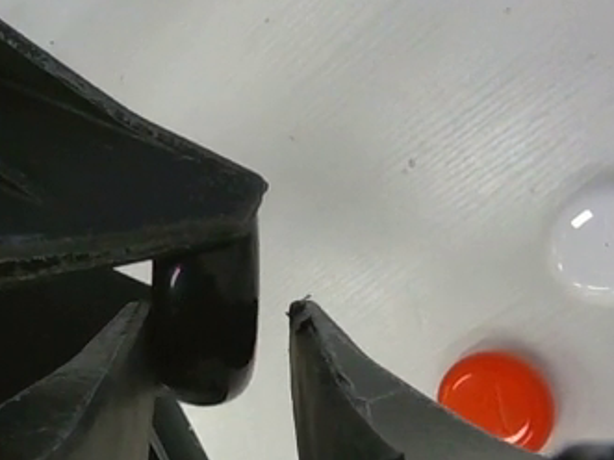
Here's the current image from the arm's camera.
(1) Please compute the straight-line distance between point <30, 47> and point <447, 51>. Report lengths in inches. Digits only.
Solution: 10
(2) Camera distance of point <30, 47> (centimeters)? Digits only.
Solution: 13
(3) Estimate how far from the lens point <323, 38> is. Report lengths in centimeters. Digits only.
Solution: 38
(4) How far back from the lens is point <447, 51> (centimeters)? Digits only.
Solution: 35
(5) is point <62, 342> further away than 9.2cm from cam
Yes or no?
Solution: Yes
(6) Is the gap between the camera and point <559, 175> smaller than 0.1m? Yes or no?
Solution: No
